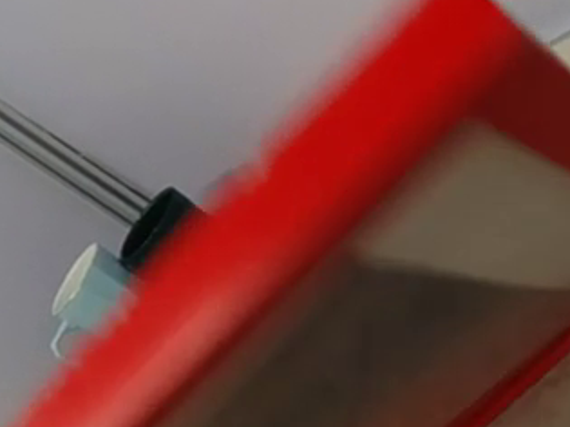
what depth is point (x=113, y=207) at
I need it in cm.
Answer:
about 110.9 cm
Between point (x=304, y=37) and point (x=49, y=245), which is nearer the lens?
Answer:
point (x=304, y=37)
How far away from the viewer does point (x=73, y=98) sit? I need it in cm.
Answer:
about 99.3 cm
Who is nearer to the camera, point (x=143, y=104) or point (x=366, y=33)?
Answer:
point (x=366, y=33)
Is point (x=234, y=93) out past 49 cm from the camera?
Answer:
yes
